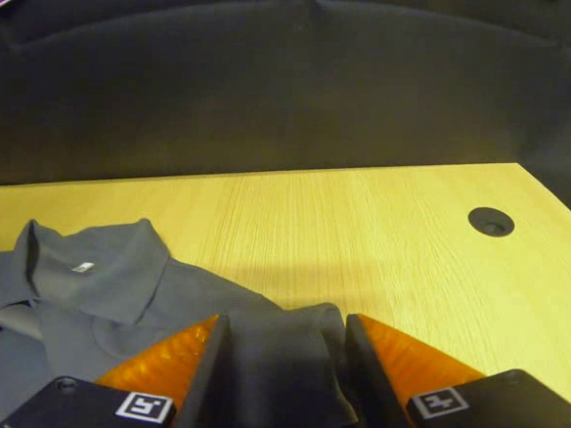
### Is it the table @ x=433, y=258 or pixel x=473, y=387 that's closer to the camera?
pixel x=473, y=387

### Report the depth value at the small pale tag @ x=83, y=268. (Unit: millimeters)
271 millimeters

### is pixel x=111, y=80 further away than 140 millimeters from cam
yes

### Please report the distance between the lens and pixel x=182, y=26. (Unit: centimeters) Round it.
23 centimeters

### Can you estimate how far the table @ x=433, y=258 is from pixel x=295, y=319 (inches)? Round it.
6 inches

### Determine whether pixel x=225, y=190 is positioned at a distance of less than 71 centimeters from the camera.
yes

